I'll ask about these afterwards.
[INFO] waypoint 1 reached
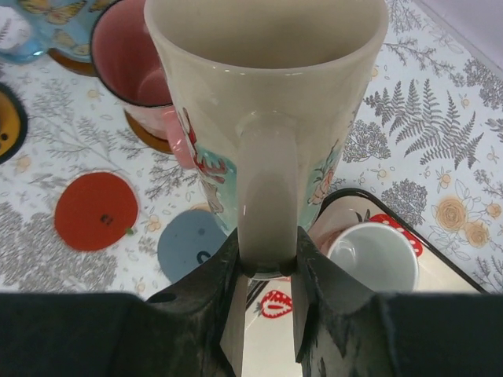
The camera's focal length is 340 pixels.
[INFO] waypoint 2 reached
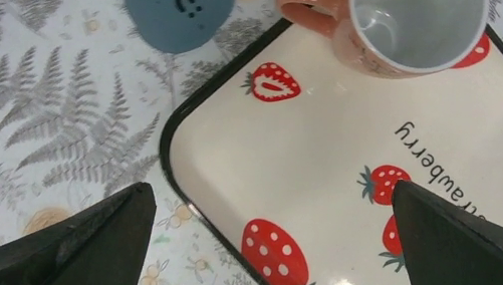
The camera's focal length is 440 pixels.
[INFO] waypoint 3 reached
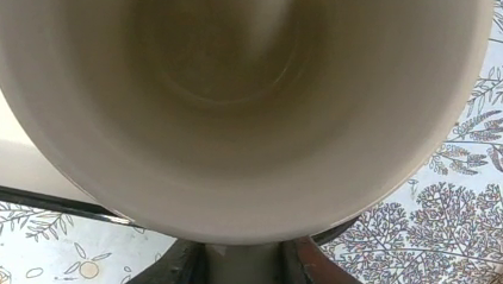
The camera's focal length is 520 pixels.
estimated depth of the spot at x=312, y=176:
101 mm
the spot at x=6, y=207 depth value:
235 mm
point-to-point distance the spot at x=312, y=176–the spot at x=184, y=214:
26 mm
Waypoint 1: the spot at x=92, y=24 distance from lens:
299 mm
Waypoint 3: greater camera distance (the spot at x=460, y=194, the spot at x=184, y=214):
the spot at x=460, y=194
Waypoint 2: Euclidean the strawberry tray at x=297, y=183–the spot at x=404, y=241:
201 mm
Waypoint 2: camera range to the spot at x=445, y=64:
234 mm
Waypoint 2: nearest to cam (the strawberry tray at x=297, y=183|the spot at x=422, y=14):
the spot at x=422, y=14
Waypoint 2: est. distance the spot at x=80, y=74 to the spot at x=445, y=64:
254 mm
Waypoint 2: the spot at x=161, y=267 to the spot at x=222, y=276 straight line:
47 mm
